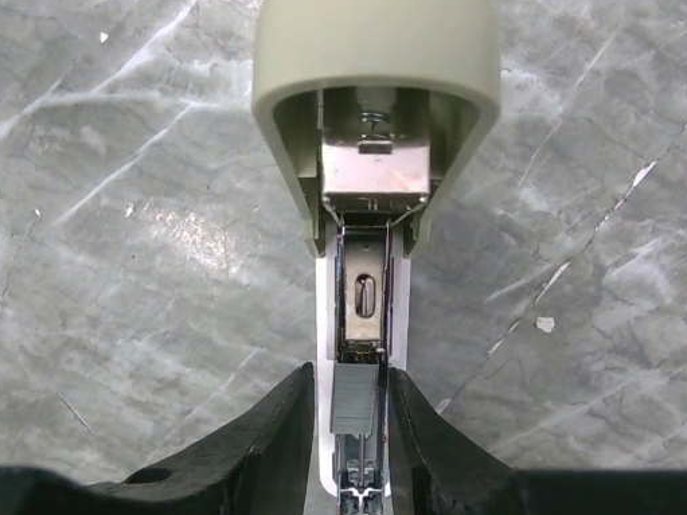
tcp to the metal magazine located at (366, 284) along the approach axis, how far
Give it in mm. 12
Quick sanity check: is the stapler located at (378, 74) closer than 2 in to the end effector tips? no
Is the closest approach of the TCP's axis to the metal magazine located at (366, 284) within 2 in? yes
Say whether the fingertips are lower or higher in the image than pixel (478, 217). lower
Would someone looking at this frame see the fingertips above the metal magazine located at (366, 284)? no
